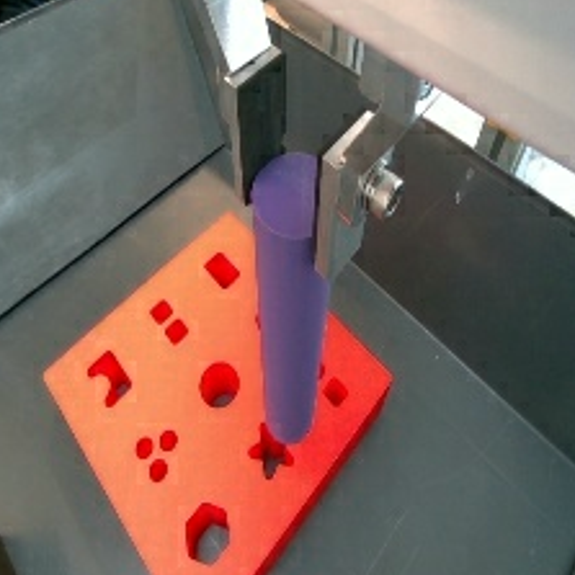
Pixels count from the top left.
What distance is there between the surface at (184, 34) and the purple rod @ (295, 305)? 509 millimeters
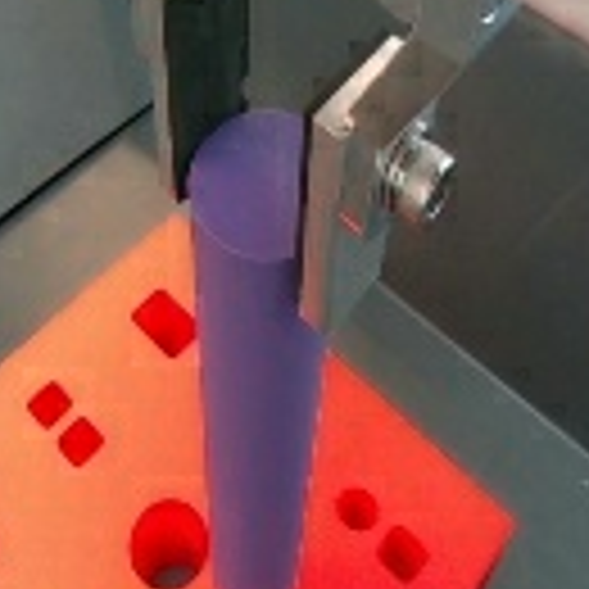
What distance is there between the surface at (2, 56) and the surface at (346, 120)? 451 millimeters
